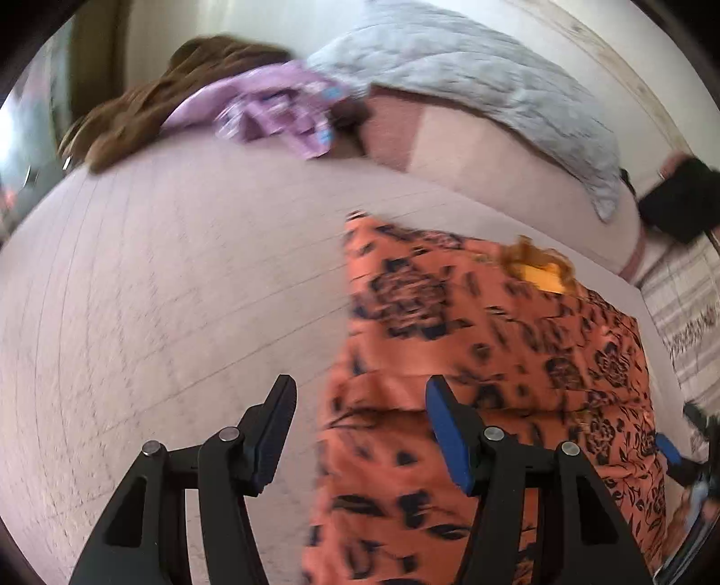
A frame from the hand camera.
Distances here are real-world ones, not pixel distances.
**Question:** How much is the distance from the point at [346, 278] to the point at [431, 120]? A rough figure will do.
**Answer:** About 32cm.

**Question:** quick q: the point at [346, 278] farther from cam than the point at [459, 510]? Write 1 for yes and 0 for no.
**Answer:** 1

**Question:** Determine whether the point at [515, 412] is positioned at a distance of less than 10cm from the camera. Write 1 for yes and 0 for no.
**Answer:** 0

